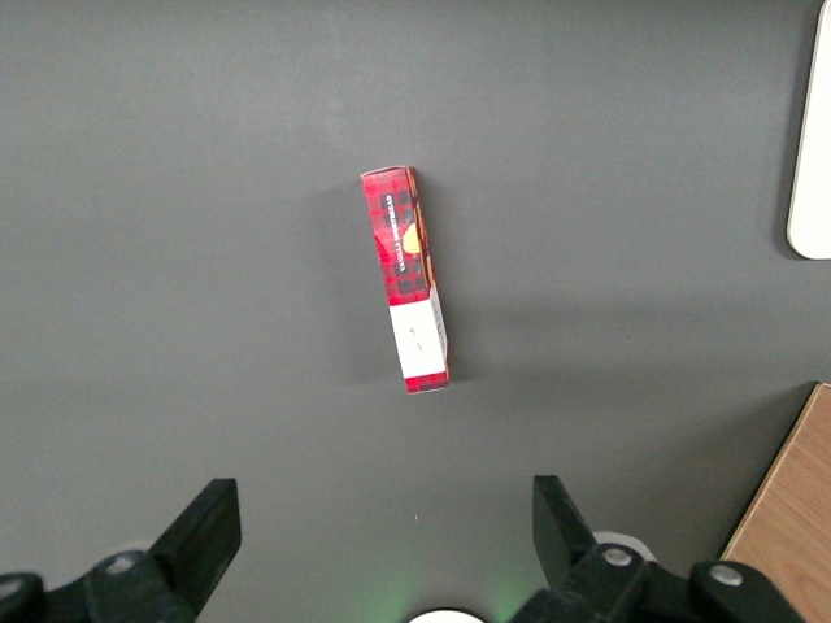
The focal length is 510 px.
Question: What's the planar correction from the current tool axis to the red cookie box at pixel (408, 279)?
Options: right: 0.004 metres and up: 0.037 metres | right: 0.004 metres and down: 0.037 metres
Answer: right: 0.004 metres and up: 0.037 metres

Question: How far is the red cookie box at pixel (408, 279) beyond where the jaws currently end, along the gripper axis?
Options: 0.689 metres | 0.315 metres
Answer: 0.315 metres

